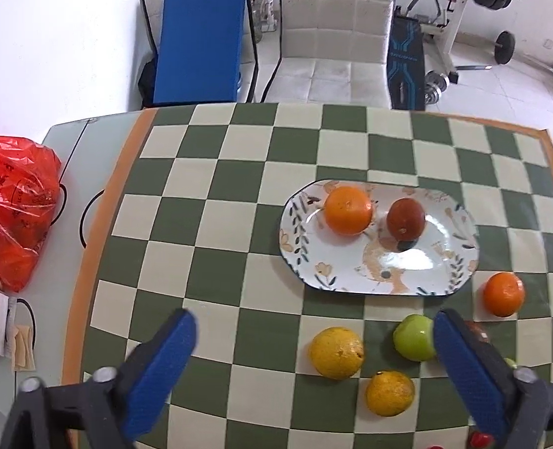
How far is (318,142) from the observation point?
1.545 ft

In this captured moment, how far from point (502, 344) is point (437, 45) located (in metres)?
2.13

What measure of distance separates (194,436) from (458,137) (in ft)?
2.06

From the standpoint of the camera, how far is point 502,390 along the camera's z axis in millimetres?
55

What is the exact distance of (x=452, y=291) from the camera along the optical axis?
0.33 meters

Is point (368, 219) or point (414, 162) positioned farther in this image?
point (414, 162)

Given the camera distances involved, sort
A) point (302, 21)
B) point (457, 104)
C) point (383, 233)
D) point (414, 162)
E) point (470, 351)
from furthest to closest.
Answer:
point (457, 104) > point (302, 21) > point (414, 162) > point (383, 233) > point (470, 351)

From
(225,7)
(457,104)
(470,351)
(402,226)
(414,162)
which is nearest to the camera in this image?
(470,351)

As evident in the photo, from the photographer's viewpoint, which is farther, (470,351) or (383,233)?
(383,233)

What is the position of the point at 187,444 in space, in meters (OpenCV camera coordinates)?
(-0.126, 0.283, 0.307)

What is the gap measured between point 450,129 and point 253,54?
82.7 cm

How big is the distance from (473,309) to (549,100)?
232.5cm

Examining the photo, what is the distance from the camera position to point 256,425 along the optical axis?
12.33 inches

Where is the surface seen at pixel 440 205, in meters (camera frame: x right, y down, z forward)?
(0.233, -0.027, 0.386)

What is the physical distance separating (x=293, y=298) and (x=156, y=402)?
306 mm

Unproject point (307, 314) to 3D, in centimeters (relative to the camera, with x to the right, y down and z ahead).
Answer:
(3.7, 11.2, 36.5)

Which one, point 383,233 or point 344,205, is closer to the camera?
point 344,205

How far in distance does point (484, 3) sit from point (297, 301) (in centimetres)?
190.7

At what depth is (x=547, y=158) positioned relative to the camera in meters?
0.42

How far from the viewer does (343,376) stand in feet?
0.95

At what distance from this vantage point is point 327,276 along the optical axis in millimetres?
370

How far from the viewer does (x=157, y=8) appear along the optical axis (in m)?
0.84

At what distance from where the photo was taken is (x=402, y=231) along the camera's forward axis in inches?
13.68
